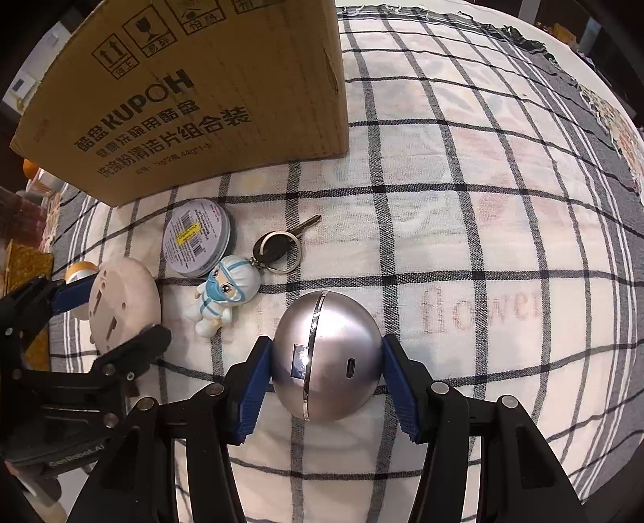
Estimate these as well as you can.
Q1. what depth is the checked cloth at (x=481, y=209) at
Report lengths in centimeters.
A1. It's roughly 12.8 cm from the lens.

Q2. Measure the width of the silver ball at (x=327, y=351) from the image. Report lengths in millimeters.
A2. Something like 49 mm.

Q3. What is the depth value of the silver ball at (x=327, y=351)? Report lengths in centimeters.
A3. Maybe 9.7 cm.

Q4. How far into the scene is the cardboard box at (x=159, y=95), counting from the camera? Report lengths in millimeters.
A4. Around 72 mm.

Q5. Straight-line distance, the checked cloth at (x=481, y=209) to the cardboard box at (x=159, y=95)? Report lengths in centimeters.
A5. approx 18.8 cm

